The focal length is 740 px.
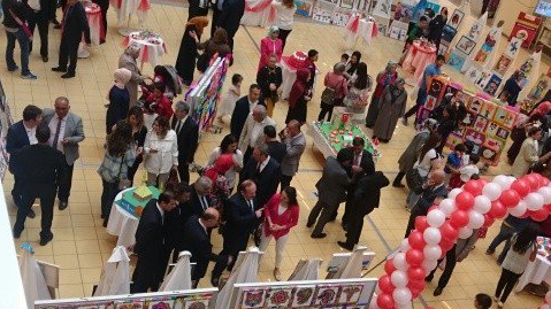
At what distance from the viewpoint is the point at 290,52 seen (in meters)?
16.1

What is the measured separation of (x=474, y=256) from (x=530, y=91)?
271 inches

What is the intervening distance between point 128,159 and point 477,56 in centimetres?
1051

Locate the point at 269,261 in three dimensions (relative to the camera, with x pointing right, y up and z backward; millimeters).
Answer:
(-73, -1413, -9752)

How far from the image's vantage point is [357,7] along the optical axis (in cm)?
1806

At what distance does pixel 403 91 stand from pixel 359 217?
3.83 metres

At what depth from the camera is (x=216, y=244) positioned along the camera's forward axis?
9.77 metres

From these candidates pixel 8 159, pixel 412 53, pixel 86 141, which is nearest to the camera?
pixel 8 159

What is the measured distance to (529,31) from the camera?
60.9 ft

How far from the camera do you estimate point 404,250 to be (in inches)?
312

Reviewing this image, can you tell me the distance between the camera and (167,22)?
15967 mm

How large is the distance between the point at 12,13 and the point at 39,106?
151cm

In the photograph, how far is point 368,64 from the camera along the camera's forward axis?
55.1ft

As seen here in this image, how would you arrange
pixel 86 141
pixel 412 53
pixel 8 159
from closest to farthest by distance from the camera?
pixel 8 159, pixel 86 141, pixel 412 53

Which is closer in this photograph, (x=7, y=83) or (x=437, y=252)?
(x=437, y=252)

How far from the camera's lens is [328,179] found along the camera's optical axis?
9.86 meters

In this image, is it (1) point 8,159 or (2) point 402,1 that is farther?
(2) point 402,1

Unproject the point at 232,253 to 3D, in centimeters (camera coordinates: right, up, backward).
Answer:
(-50, -118, -884)

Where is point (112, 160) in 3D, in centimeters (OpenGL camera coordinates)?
(-192, -7, -900)

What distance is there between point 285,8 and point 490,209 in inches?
331

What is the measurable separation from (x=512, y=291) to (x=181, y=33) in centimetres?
874

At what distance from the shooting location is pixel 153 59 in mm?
13394
